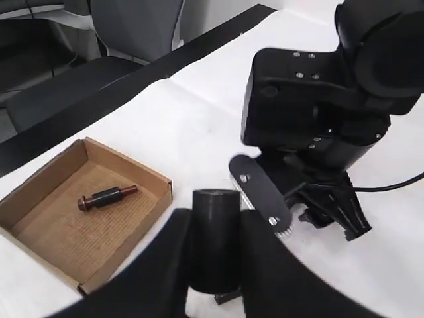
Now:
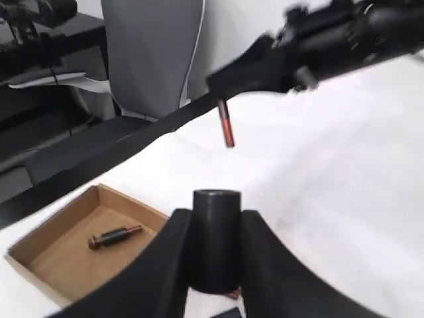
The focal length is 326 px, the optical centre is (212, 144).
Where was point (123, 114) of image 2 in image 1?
[109, 54]
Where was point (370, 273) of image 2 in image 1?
[381, 238]
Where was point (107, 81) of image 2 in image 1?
[90, 16]
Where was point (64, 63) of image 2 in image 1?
out of view
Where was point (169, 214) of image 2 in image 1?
[165, 173]
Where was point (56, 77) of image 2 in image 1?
[32, 9]
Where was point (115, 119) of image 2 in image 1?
[101, 60]
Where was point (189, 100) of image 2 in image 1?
[182, 41]
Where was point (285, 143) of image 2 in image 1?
hidden
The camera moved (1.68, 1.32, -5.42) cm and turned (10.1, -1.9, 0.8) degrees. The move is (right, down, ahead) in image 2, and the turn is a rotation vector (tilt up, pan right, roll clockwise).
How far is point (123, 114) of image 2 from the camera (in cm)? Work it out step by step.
Match in image 1: (109, 54)
Lens distortion: small
Corrected for the turn = (109, 54) rotated by (-10.1, 1.9, -0.8) degrees = (123, 115)
Disparity in y = 115 - 114 = 1 px, too small to triangulate
Depth by eye: about 138.0 cm
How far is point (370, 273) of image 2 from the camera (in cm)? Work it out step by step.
Match in image 1: (381, 238)
Lens distortion: small
Corrected for the turn = (381, 238) rotated by (-10.1, 1.9, -0.8) degrees = (409, 304)
Disparity in x = 409 - 370 = 39 px
Pixels from centre = 409 - 212 = 197 px
Depth = (focal length * move right - pixels from centre * move ahead) / disparity = (326 * 1.68 - 197 * (-5.42)) / 39 = (547.68 - (-1067.74)) / 39 = 1615.42 / 39 = 41.4 cm
